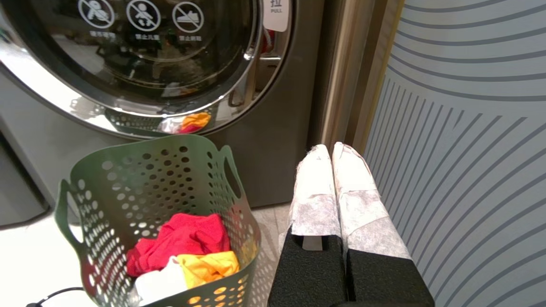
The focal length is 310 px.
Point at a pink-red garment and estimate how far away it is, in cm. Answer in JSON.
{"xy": [193, 234], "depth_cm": 66.8}
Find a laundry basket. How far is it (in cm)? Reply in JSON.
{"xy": [142, 181], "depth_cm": 70.9}
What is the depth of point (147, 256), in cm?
67.6
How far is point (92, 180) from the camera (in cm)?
62.5
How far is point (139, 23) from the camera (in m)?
0.547
